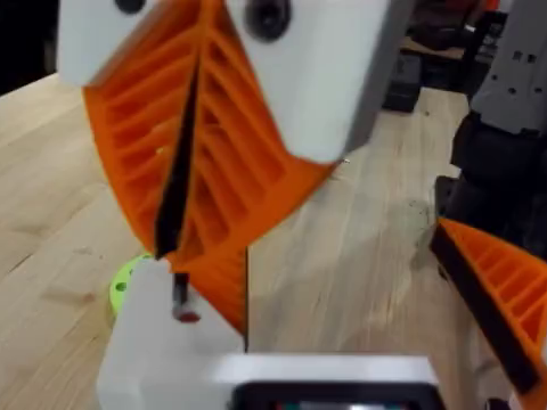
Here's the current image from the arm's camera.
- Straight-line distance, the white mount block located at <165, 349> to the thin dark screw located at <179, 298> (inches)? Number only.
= 1.7
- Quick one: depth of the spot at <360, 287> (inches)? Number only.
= 16.3
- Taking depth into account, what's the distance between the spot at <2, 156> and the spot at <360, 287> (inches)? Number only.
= 19.1
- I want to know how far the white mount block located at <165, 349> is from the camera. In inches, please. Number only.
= 4.8
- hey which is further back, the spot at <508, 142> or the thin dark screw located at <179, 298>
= spot at <508, 142>
